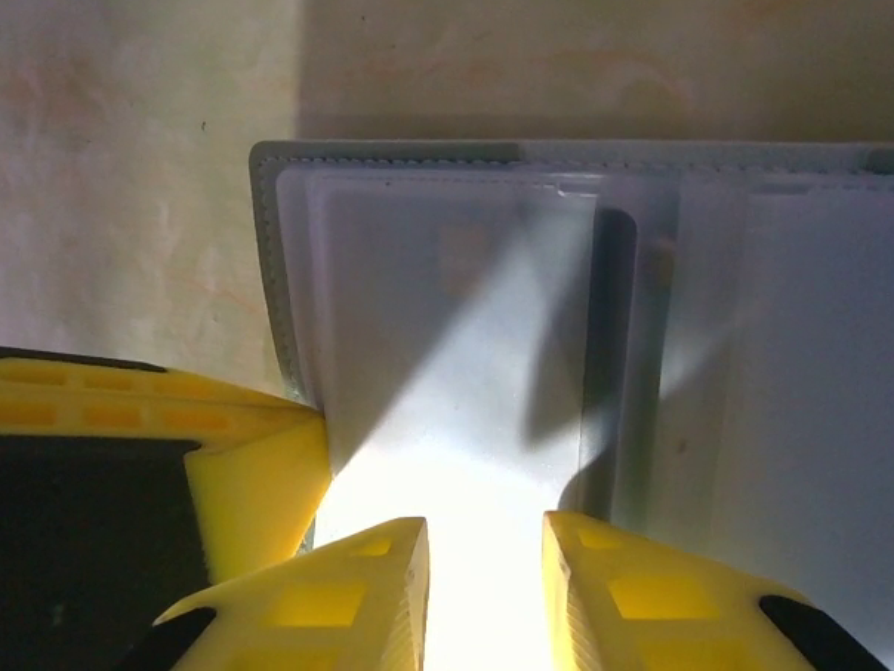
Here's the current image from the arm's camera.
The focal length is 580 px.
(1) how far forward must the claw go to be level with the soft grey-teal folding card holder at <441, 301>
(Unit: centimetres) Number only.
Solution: 2.2
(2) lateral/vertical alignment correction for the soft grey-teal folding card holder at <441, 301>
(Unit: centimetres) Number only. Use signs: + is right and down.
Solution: (-0.7, -3.3)
